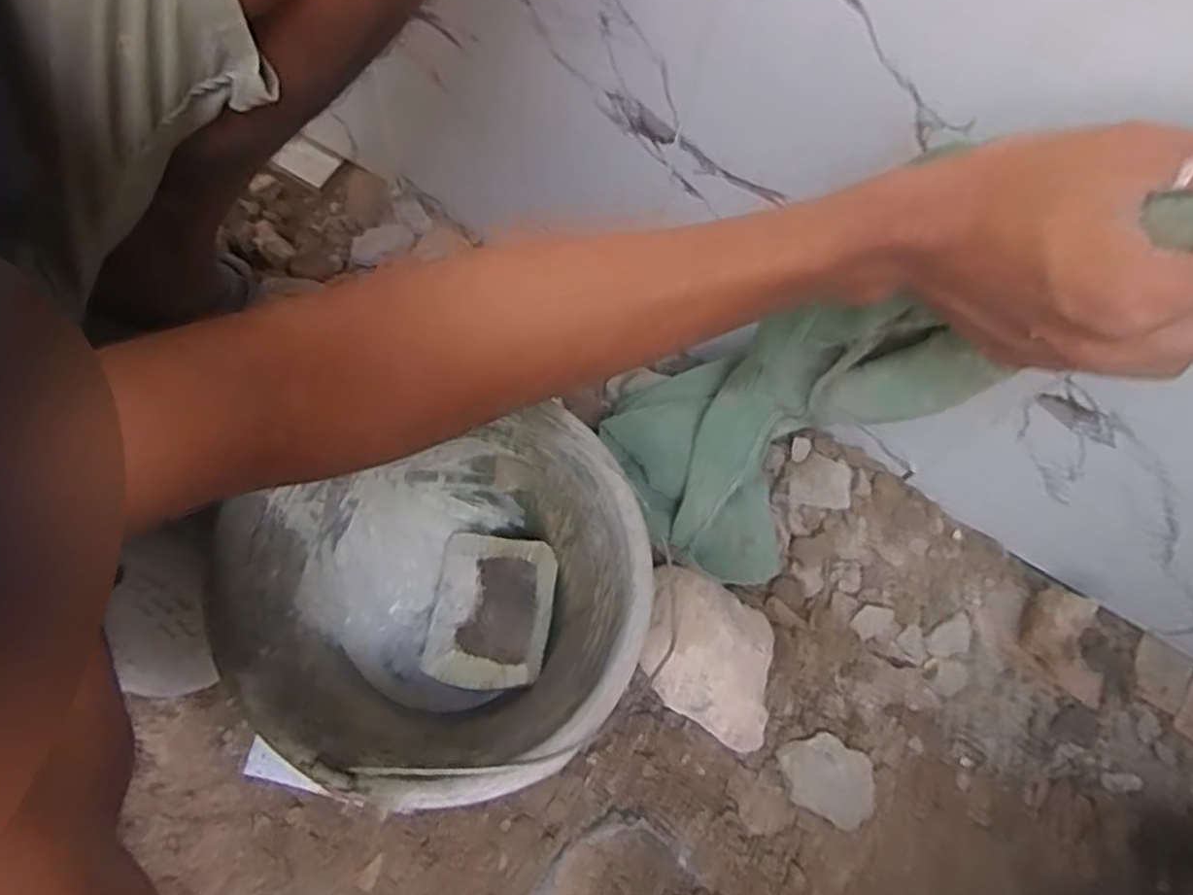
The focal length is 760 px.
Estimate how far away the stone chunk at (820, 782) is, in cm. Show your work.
Opposite edges: (831, 734), (831, 826)
Real size ≈ 6.7 cm
Size in pixels = 826 − 734 = 92 px
Distance = focal length × real size ÷ size in pixels = 760 × 6.7 ÷ 92 = 55.3 cm
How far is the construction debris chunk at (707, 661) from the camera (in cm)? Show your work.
Opposite edges: (660, 567), (755, 752)
Real size ≈ 15.1 cm
Size in pixels = √((755 − 660)² + (752 − 567)²) = 208 px
Distance = focal length × real size ÷ size in pixels = 760 × 15.1 ÷ 208 = 55.2 cm
